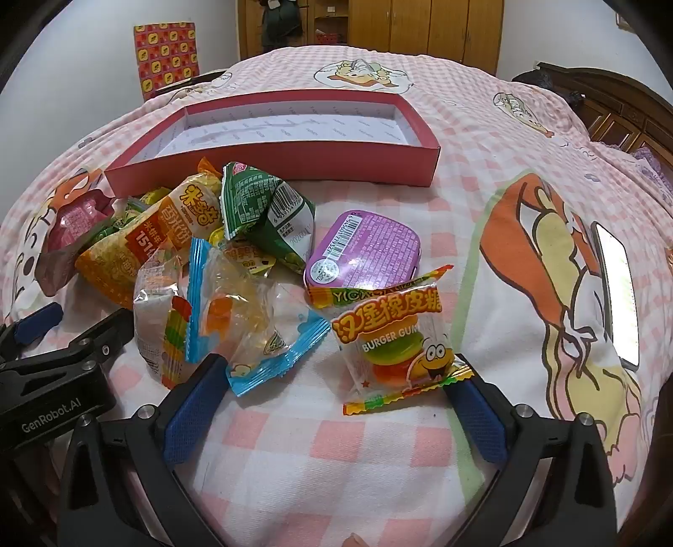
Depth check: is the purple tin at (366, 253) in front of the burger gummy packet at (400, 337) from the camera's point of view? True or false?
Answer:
false
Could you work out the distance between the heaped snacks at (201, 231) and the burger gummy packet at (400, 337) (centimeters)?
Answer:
11.5 cm
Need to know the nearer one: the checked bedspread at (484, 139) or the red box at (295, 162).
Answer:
the red box
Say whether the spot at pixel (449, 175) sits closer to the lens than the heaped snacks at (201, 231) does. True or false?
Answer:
false
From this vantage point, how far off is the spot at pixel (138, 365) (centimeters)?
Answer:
9.0 cm
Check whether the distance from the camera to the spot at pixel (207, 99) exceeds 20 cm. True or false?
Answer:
true
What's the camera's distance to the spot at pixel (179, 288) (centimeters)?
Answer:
8.3 cm
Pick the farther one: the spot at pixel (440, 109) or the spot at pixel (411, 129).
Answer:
the spot at pixel (440, 109)
